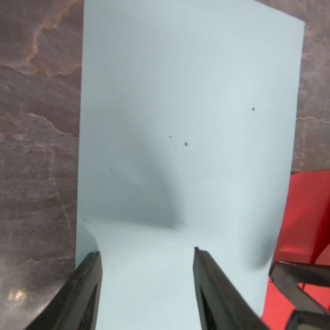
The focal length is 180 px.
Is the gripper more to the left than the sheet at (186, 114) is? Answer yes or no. Yes
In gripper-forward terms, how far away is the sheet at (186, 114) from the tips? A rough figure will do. The sheet at (186, 114): 0.04 metres.
